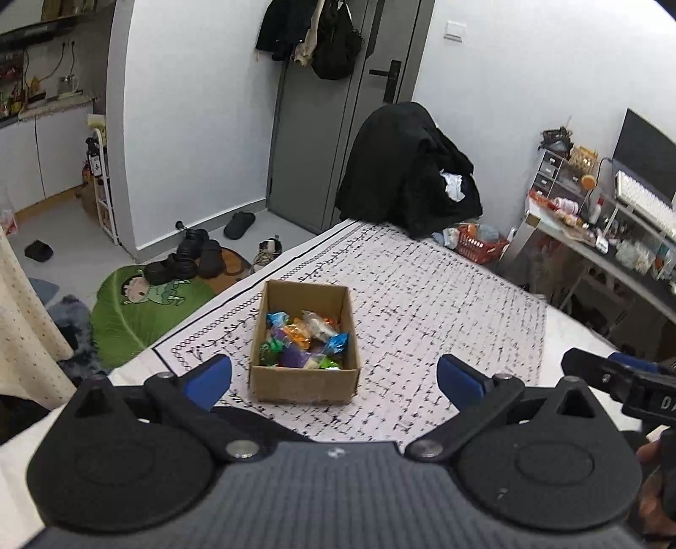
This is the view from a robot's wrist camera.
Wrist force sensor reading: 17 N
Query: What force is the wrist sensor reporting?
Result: The wrist sensor is reporting a force of 17 N.
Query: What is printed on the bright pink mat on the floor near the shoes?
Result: The mat is green, with a cartoon figure
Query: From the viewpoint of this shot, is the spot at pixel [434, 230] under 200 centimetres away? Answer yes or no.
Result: yes
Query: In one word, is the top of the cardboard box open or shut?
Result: Open
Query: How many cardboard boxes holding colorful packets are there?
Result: Just one
